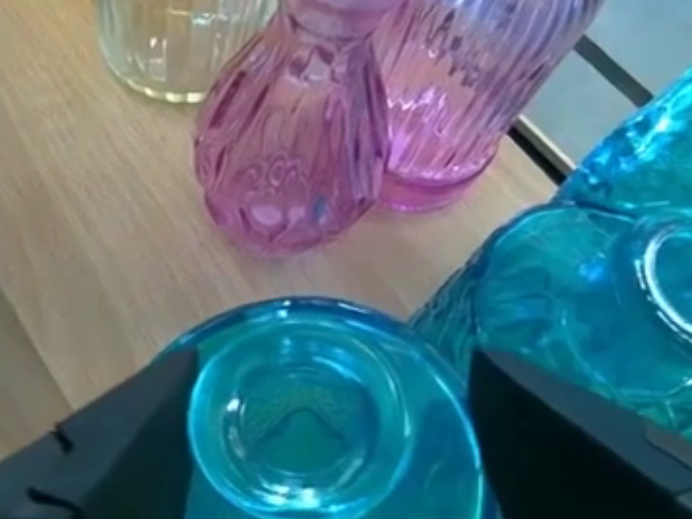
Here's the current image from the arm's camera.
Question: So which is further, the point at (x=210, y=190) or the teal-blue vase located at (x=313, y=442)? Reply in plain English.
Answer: The point at (x=210, y=190) is more distant.

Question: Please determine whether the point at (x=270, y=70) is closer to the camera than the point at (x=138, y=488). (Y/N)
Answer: N

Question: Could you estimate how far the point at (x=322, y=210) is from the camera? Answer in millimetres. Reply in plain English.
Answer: I'd say 185 millimetres.

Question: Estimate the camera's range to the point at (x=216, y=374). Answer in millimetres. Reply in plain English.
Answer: Looks like 106 millimetres.

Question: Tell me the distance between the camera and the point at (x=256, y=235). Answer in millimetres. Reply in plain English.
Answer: That's 198 millimetres.

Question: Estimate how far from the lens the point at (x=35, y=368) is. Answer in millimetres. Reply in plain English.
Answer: Close to 220 millimetres.

